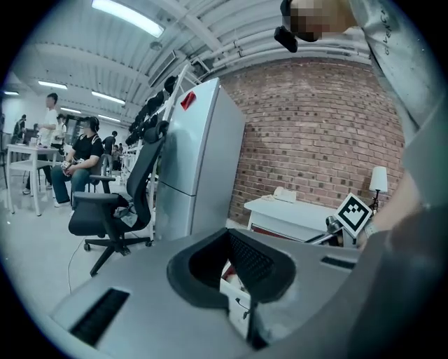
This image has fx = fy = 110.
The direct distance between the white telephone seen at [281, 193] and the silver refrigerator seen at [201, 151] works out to 60.9 centimeters.
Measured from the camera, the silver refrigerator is 61.8 centimeters away.
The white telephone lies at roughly 69.1 centimeters from the camera.
